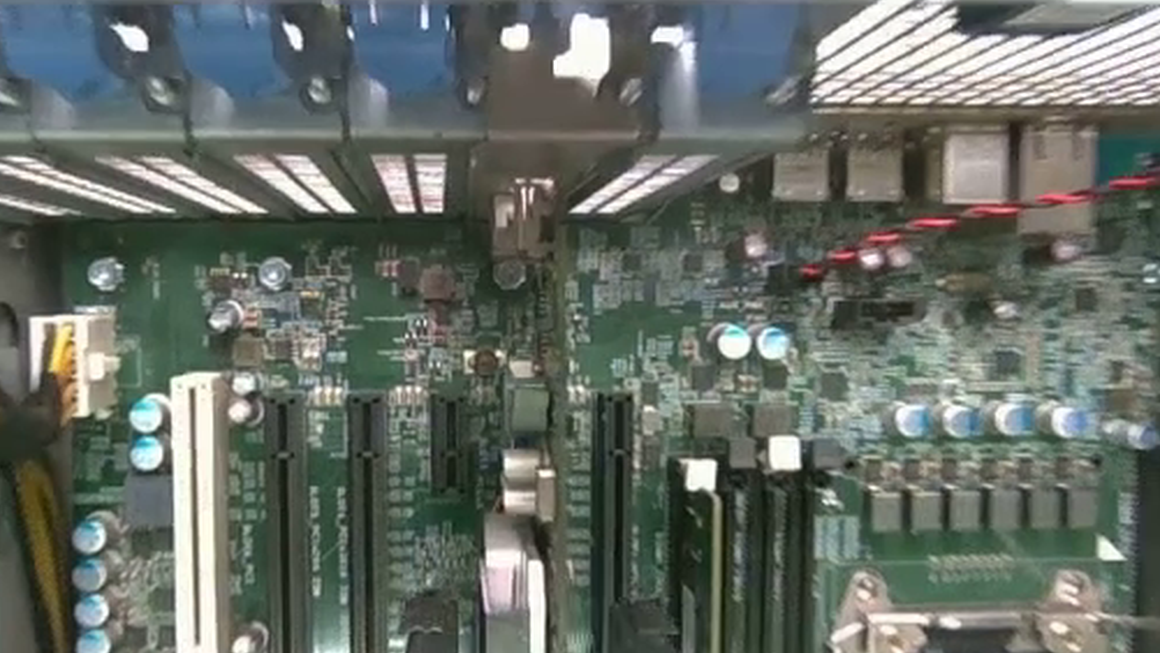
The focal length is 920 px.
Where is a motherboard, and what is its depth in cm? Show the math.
Pixel: (846, 424)
Opposite edges: (76, 571), (1137, 472)
Size in the image = sqrt((1137 - 76)^2 + (571 - 472)^2) = 1066 px
True size: about 27.3 cm
Distance from the camera = focal length * true size / size in the image = 920 * 27.3 / 1066 = 23.6 cm
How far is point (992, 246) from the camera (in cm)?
23.3
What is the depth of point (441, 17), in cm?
10.5
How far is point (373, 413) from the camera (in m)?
0.23
